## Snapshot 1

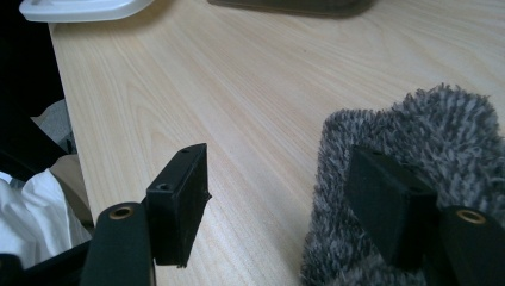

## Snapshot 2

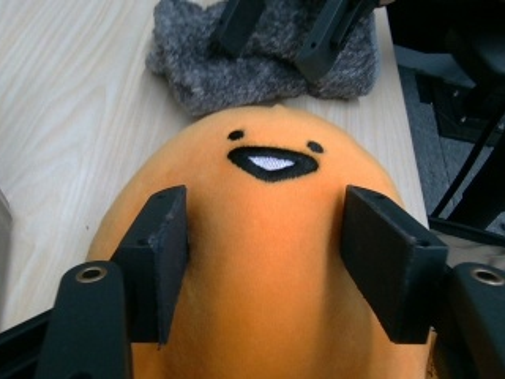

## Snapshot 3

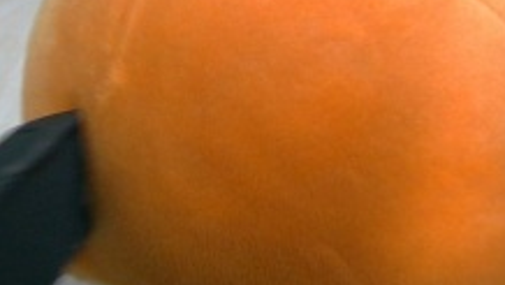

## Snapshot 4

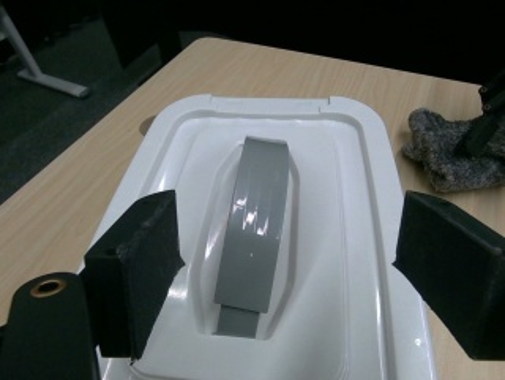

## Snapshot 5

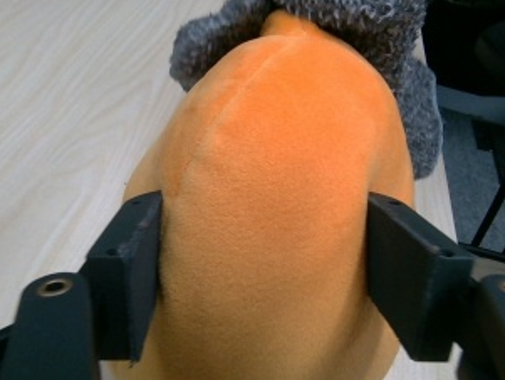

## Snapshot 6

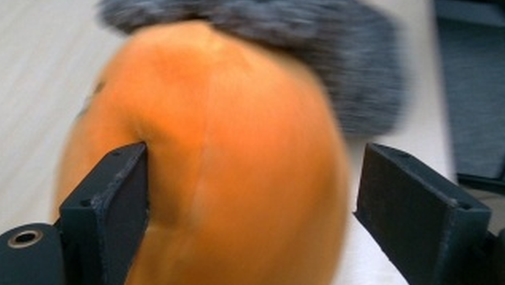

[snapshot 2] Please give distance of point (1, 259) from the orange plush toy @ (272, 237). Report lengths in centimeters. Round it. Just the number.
17
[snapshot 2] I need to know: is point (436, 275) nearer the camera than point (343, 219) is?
yes
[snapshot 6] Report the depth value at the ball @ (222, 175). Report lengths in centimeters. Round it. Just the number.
9
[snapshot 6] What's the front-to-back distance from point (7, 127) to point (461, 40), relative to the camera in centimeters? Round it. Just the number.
103
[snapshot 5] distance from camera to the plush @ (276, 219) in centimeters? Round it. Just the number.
8
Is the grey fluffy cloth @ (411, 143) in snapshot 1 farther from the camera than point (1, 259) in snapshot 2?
no
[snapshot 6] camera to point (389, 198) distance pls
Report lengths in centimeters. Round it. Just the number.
9
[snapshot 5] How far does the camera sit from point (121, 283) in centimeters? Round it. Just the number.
7
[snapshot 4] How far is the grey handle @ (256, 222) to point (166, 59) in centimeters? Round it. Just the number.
177
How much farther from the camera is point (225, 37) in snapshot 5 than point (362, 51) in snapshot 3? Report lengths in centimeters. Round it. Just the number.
9
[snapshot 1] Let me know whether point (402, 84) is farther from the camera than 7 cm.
yes
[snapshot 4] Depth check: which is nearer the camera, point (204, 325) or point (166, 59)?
point (204, 325)
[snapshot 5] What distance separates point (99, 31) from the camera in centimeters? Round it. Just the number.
35
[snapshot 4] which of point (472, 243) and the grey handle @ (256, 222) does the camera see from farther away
grey handle @ (256, 222)
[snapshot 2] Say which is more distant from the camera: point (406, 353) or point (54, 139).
point (54, 139)
